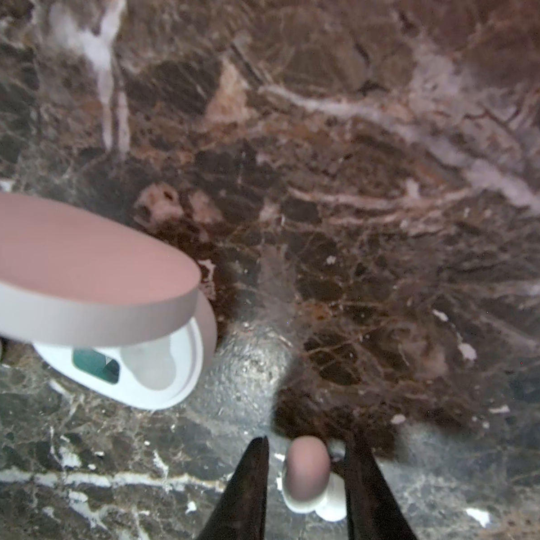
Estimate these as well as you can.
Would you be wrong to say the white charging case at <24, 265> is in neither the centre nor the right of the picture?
no
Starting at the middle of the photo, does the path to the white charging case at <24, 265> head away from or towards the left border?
towards
